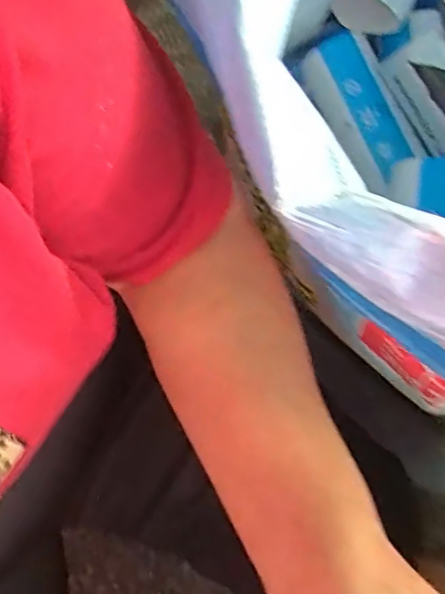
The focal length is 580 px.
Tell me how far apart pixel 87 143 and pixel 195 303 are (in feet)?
0.312

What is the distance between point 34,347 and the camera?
0.187 metres

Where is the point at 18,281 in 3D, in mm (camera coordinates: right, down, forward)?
(-57, -5, 168)

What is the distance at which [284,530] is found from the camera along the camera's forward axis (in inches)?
8.94

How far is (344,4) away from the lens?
372mm

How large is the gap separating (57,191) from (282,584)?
16.8cm

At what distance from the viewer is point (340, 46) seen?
0.379 metres

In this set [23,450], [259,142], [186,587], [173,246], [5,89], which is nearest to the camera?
[5,89]

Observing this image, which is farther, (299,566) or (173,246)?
(173,246)

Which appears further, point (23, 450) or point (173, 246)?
point (173, 246)

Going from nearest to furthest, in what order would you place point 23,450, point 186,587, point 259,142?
point 259,142, point 23,450, point 186,587

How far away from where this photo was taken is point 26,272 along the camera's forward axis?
0.169 metres

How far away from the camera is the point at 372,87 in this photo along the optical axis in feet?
1.213

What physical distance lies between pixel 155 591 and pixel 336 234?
0.728 meters

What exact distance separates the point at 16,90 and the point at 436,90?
284 mm

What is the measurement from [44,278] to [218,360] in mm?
89

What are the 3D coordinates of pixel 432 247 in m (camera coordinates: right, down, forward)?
(0.056, -0.013, 0.150)

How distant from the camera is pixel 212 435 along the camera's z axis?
25.3 centimetres

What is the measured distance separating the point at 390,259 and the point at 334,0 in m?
0.295

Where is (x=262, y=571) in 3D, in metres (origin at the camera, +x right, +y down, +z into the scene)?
(0.017, 0.107, 0.241)

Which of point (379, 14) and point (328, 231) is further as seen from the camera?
point (379, 14)

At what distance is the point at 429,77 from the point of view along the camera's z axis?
342mm

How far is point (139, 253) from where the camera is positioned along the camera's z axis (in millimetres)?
236
